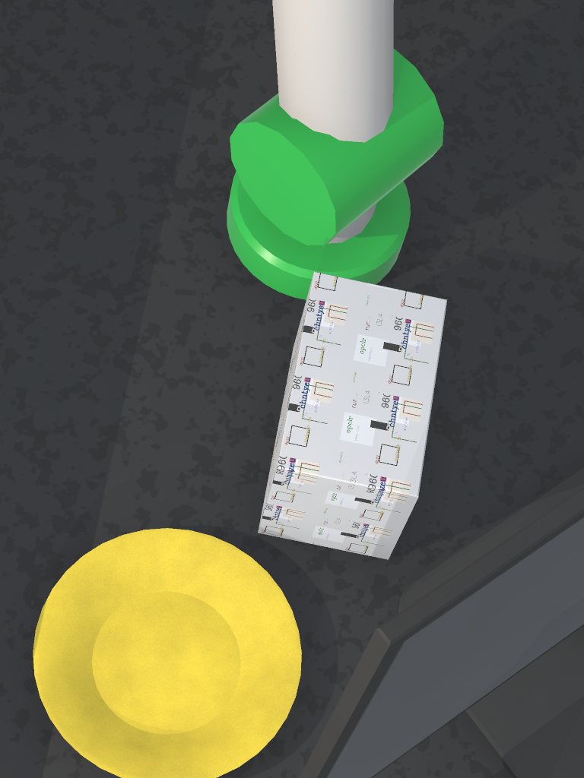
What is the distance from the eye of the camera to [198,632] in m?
1.050

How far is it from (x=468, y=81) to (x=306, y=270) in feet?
0.738

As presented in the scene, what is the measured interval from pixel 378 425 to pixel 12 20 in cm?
42.9

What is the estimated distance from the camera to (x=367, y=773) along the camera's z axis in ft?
3.001

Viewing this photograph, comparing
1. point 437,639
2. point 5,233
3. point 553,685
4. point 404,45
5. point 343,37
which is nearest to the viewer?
point 437,639

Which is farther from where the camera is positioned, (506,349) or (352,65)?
(506,349)

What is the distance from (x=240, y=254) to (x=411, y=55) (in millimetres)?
219

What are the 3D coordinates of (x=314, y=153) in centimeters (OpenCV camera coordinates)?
(1.3, -13.8, 104.6)

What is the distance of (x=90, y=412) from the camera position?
111.0 centimetres

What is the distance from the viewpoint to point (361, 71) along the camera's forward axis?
39.94 inches

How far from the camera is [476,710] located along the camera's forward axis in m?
1.044

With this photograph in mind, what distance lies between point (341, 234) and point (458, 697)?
13.94 inches

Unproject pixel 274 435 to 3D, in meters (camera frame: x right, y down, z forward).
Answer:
(-0.011, 0.029, 1.119)

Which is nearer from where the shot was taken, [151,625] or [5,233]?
[151,625]

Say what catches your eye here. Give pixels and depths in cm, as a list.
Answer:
- plate [167,656]: 104.1 cm

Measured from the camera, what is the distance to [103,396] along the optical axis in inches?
43.94

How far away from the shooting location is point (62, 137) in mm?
1200

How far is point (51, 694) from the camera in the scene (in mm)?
1007
